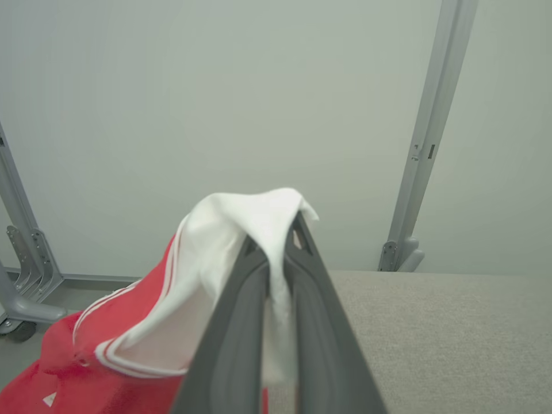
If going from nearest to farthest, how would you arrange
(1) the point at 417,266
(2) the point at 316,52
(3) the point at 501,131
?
(2) the point at 316,52
(3) the point at 501,131
(1) the point at 417,266

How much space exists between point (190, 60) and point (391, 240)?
659 mm

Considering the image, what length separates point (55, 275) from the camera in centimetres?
81.5

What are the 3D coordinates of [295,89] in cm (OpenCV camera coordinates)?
(4.1, -25.0, 58.9)

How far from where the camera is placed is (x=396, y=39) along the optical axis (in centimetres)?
54.3

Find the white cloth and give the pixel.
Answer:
(247,229)

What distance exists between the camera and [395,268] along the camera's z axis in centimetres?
80.4

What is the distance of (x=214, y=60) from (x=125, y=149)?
299mm

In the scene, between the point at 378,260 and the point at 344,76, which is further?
the point at 378,260

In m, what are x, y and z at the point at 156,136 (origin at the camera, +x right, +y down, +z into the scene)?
(-0.278, -0.165, 0.639)

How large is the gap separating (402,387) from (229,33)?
627 millimetres

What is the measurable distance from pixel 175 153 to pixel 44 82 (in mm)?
321

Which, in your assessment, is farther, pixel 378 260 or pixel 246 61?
pixel 378 260

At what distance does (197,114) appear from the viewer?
2.020 feet

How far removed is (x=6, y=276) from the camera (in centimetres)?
65.6

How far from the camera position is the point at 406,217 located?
74.0cm

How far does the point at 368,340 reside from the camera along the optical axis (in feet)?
1.102

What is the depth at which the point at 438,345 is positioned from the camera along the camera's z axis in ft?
1.091
